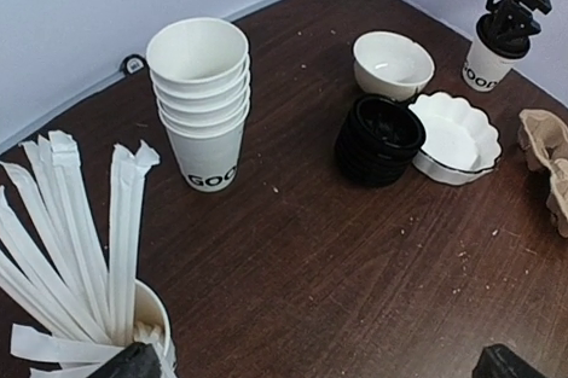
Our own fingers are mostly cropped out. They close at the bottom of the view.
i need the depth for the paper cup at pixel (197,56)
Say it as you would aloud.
three hundred fifty-seven millimetres

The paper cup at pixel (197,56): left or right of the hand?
left

